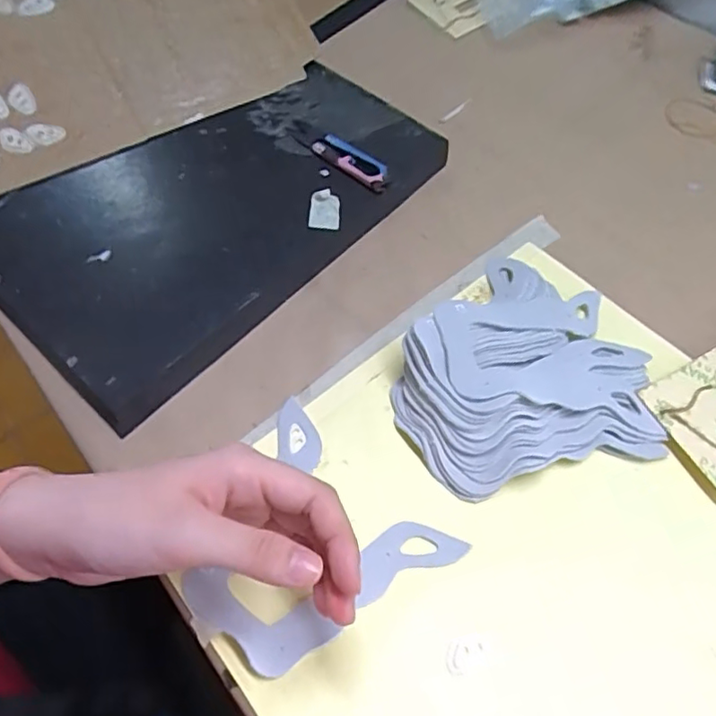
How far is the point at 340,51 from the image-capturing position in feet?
1.668

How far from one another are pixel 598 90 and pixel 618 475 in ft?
1.096

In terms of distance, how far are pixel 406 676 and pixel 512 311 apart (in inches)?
8.26

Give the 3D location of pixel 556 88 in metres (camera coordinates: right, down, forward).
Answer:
(0.163, -0.221, 0.493)

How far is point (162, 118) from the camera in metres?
0.433

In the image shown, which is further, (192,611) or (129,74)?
(129,74)

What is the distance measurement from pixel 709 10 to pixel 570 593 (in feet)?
1.920

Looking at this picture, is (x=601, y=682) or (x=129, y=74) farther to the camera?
(x=129, y=74)

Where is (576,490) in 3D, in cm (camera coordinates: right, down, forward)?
(12.0, 7.3, 33.0)

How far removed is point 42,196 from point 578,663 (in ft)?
1.415

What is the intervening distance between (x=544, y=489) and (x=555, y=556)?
0.035 m

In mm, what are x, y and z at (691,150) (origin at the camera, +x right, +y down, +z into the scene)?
(250, -156, 451)

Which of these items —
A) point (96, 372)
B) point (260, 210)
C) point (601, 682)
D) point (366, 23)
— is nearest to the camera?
point (601, 682)

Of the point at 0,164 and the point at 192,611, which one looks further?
the point at 0,164

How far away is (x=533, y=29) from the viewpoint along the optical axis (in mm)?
520

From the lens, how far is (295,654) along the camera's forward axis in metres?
0.292

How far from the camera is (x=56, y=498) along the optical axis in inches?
9.72

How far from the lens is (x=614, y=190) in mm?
448

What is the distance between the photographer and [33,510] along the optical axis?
0.246 metres

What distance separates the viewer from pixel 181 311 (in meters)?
0.361

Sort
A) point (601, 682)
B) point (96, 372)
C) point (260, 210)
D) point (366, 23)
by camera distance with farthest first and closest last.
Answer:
point (366, 23)
point (260, 210)
point (96, 372)
point (601, 682)

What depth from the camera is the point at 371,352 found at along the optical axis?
0.380 meters

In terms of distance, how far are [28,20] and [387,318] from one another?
0.363 meters
